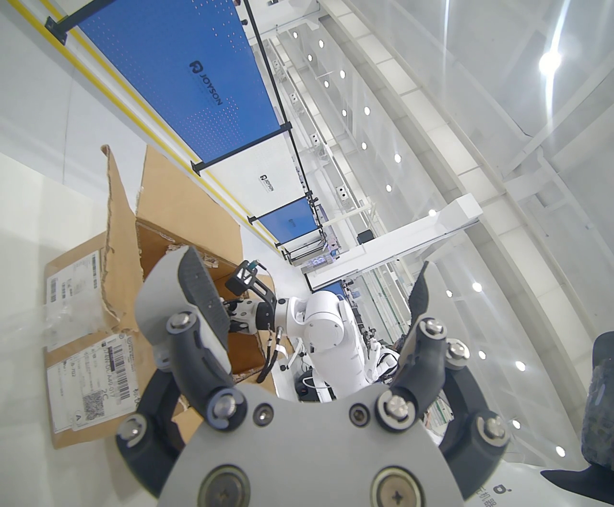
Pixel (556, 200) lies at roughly 4310 mm from the camera.
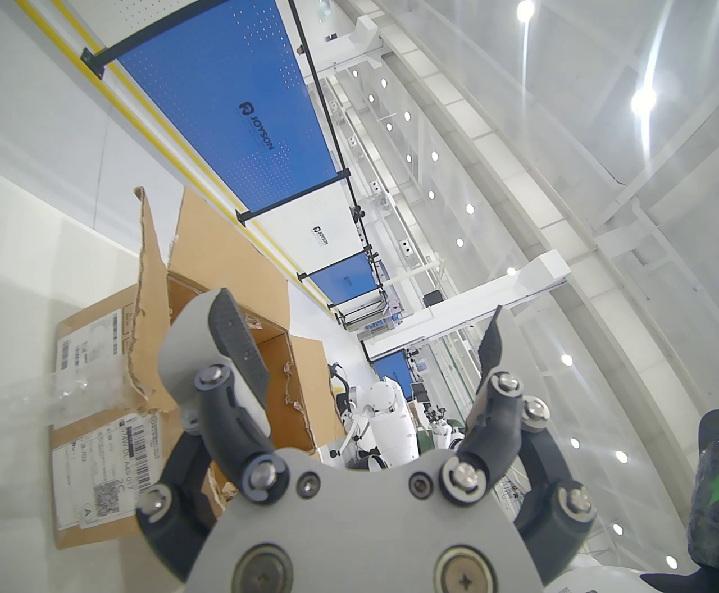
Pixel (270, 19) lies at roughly 1405 mm from the camera.
